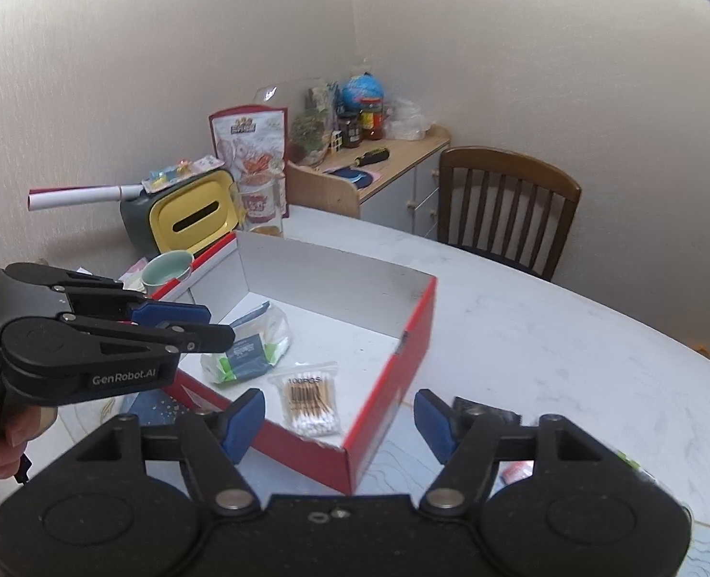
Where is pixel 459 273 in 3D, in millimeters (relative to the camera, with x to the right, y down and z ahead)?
(163, -24, 544)

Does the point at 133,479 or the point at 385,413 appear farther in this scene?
the point at 385,413

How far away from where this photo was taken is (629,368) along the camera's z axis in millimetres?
373

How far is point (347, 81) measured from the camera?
42.01 inches

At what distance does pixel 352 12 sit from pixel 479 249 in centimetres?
94.7

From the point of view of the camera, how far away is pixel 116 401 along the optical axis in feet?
1.202

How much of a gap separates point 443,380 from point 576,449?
0.328 m

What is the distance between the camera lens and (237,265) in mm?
482

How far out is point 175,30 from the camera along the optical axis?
53.3 centimetres

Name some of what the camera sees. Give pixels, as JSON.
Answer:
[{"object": "dark wrapper", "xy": [483, 409]}]

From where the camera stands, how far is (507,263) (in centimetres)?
112.6

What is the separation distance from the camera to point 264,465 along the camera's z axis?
31.2cm

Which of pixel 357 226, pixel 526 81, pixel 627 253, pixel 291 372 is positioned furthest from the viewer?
pixel 627 253

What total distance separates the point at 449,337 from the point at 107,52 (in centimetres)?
77.2

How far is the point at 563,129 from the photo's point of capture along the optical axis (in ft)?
2.860

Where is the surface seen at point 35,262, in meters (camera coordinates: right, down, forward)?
(-0.577, -0.061, 0.456)

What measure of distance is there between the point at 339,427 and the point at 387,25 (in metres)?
1.192

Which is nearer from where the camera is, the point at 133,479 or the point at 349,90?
the point at 133,479
